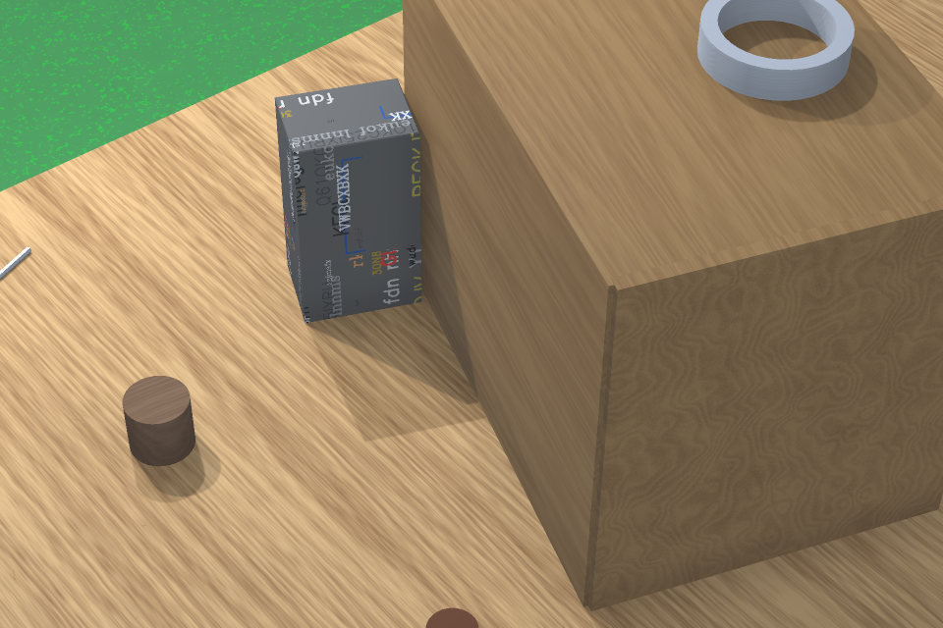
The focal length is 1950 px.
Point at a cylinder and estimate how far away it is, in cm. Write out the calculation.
Location: (159, 420)
Edge pixels: (153, 376), (165, 465)
Apparent size = sqrt((165 - 153)**2 + (465 - 376)**2) = 90 px
Physical size ~ 6.4 cm
Depth = focal length * physical size / apparent size = 1950 * 6.4 / 90 = 138.7 cm
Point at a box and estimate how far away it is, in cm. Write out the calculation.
Location: (351, 198)
Edge pixels: (344, 86), (362, 312)
Apparent size = sqrt((362 - 344)**2 + (312 - 86)**2) = 227 px
Physical size ~ 18.0 cm
Depth = focal length * physical size / apparent size = 1950 * 18.0 / 227 = 154.6 cm
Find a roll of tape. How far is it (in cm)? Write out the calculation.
Location: (776, 72)
Edge pixels: (697, 50), (851, 50)
Apparent size = 851 - 697 = 154 px
Physical size ~ 9.6 cm
Depth = focal length * physical size / apparent size = 1950 * 9.6 / 154 = 121.6 cm
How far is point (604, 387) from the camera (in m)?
1.157
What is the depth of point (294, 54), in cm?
324.0
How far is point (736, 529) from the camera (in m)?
1.295
